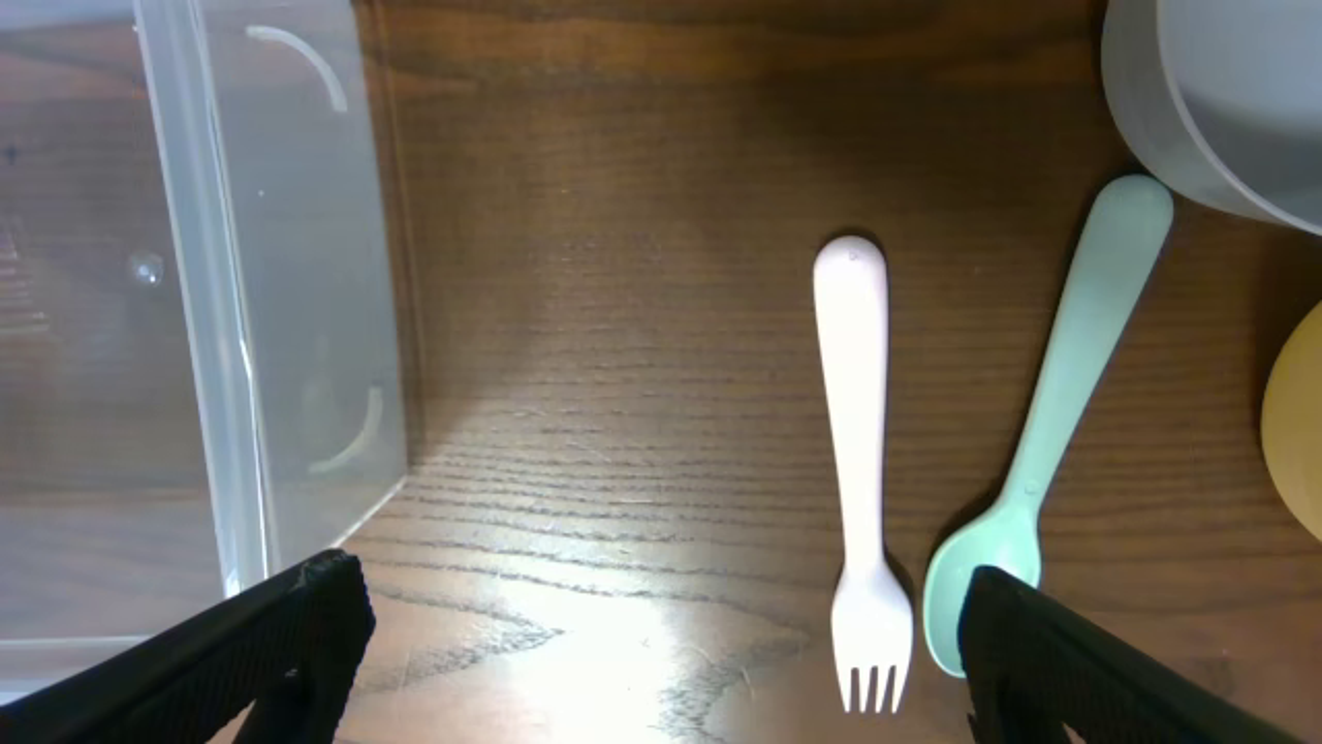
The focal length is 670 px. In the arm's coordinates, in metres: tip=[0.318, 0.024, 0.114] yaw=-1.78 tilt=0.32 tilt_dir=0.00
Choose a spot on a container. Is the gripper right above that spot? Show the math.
Container: at (244, 224)
Where the gripper would land: (683, 431)
Error right in the image ≈ -0.148 m
Error up in the image ≈ 0.068 m
Image right, in the arm's axes = (cos(yaw), sin(yaw)) = (cos(-1.78), sin(-1.78)) = (-0.208, -0.978)
Image up, in the arm's axes = (-sin(yaw), cos(yaw)) = (0.978, -0.208)
Move = error right × image right + error up × image up = -0.148 × (-0.208, -0.978) + 0.068 × (0.978, -0.208) = (0.097, 0.131) m
Goal = tip + move = (0.318, 0.024) + (0.097, 0.131) = (0.415, 0.155) m
Length of the move = √(0.097² + 0.131²) = 0.163 m
Lined up (within 0.02 m)? 0.163 ≥ 0.02, so no
